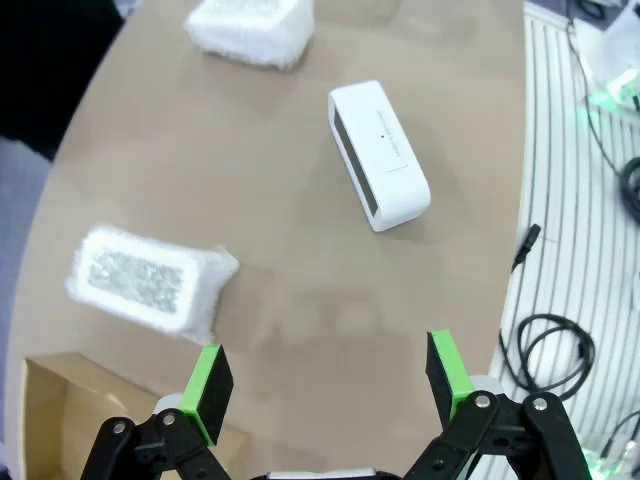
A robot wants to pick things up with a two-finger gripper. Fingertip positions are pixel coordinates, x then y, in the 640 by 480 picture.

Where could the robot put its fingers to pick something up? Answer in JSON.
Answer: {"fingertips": [[331, 163], [422, 151]]}

